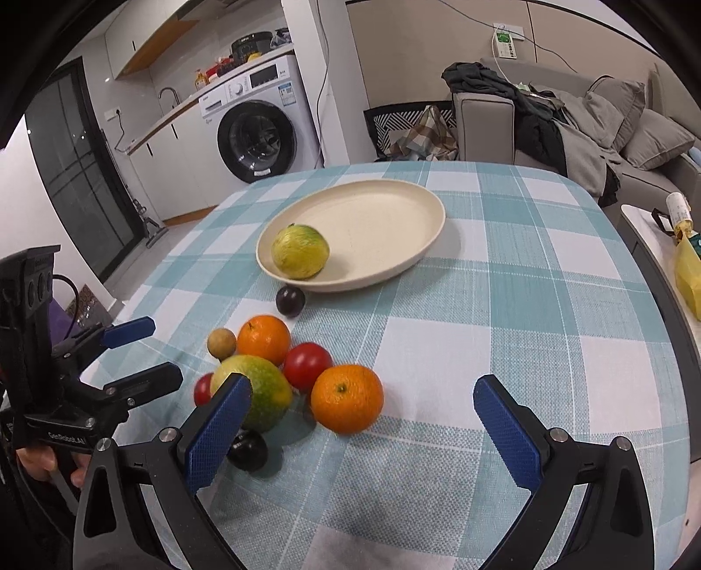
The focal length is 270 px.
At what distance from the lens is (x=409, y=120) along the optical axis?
1.391 m

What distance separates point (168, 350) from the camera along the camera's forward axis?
0.771 ft

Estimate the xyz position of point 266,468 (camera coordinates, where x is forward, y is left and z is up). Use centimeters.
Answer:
(14.3, 6.3, -10.8)

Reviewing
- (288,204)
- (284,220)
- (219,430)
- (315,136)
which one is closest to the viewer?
(219,430)

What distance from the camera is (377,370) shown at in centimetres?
18.2

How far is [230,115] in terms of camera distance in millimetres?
1027

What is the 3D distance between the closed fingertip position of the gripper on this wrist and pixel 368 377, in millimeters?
18

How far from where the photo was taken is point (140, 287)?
1.155 ft

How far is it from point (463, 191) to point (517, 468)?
35.7 centimetres

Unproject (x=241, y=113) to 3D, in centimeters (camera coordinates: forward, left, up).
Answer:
(101.8, 62.2, 97.0)

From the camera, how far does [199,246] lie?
395mm

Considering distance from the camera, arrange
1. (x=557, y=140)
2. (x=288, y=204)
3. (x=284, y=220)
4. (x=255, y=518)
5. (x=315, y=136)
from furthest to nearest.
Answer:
(x=315, y=136) → (x=557, y=140) → (x=288, y=204) → (x=284, y=220) → (x=255, y=518)

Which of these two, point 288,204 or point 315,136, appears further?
point 315,136

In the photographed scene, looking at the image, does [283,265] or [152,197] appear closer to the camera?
[283,265]

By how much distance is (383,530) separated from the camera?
0.107 m

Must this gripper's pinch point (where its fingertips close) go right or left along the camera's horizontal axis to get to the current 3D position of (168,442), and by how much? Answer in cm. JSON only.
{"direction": "left", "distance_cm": 5.8}

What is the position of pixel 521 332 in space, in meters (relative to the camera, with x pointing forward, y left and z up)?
(0.177, -0.120, -0.023)

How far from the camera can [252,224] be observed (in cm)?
39.6

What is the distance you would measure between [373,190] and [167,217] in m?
2.566

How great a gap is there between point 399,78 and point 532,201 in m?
1.642

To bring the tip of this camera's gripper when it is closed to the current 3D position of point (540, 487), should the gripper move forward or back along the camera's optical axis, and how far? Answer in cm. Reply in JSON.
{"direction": "back", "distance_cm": 8.6}

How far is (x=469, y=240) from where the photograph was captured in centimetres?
26.0

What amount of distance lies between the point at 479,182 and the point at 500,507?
0.400 m

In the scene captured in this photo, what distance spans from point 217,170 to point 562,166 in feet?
6.212

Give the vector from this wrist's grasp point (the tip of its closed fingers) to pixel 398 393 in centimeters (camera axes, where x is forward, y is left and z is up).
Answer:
(3.8, -2.2, -2.3)

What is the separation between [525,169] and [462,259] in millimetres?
315
